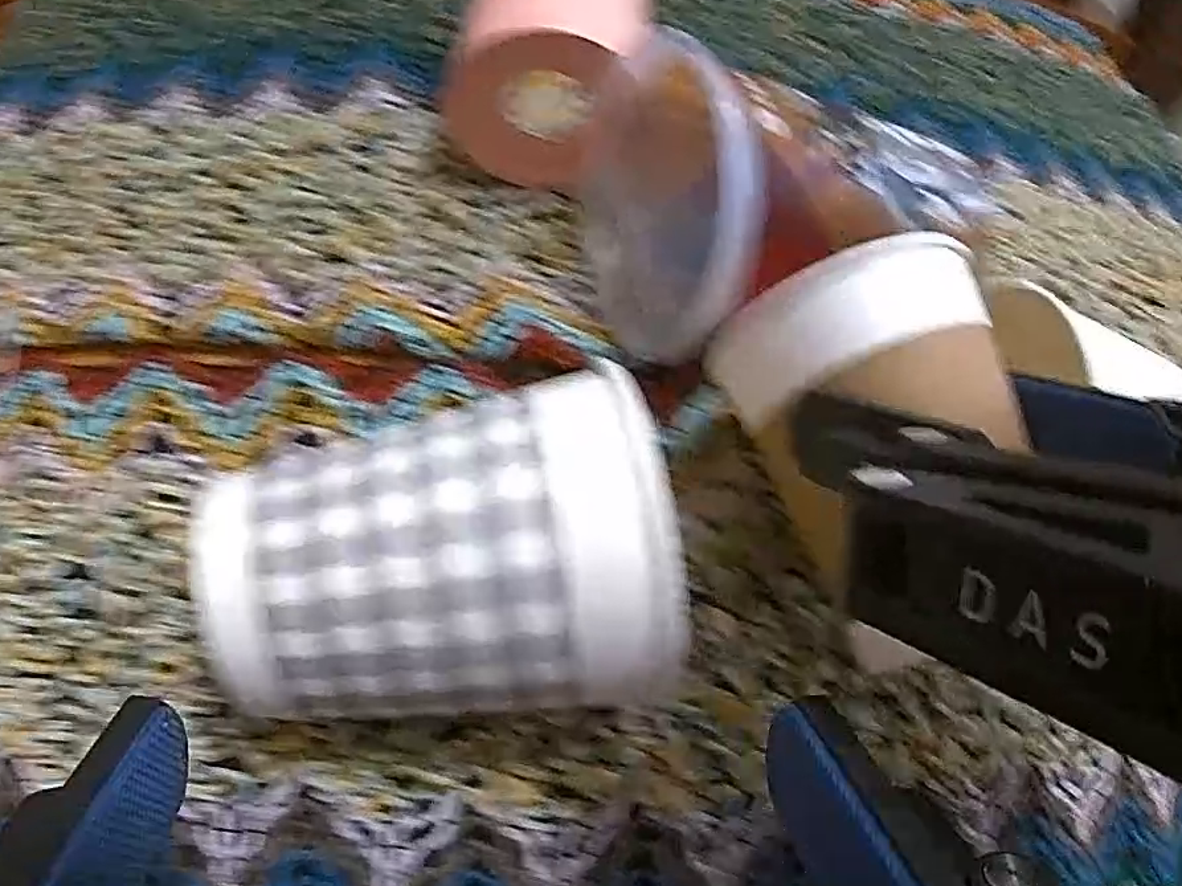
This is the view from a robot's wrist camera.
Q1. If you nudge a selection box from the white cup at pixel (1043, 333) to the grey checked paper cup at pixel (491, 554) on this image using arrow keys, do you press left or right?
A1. left

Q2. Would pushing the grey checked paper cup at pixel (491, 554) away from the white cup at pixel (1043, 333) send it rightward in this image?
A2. no

